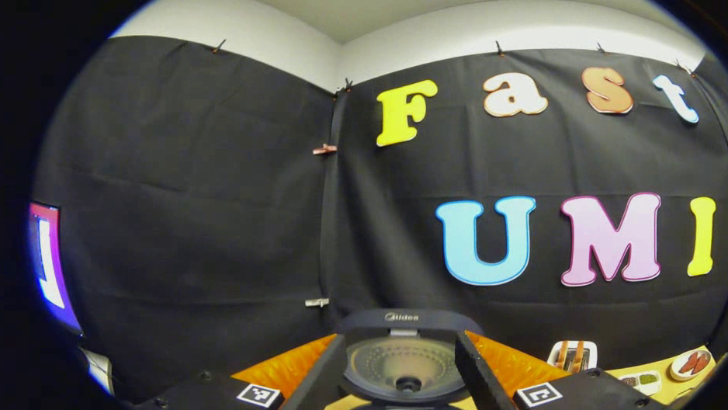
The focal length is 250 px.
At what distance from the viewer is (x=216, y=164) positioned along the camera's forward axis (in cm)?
77.5

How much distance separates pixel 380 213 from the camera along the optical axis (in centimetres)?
96.1

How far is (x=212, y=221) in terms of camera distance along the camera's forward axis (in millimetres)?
731

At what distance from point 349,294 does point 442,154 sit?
0.722m

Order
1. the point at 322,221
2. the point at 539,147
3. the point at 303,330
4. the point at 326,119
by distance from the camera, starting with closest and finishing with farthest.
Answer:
the point at 539,147 < the point at 303,330 < the point at 322,221 < the point at 326,119

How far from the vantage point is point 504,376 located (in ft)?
0.231

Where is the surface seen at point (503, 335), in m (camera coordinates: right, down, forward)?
(0.415, 0.456, 0.571)

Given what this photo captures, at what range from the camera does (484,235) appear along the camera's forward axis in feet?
2.323

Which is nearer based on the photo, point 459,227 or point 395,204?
point 459,227

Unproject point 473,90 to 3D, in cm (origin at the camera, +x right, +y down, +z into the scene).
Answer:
(42.1, -54.8, 84.8)

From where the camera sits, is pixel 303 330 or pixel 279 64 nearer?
pixel 303 330

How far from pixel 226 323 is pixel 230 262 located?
0.241m

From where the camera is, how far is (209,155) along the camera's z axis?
75.9 cm

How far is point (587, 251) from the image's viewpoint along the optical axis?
48.3 cm

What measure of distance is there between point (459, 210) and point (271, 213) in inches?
27.15

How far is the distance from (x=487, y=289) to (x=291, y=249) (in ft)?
2.410

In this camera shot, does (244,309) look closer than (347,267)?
Yes

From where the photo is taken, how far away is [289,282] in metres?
0.896

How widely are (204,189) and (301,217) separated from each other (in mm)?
426

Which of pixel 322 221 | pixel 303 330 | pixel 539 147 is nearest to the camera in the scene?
pixel 539 147

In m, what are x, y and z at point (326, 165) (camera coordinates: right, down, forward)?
(-0.184, -0.214, 1.172)

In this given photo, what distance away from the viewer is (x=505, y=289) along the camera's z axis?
61.6 centimetres

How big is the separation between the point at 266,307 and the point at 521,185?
100.3cm
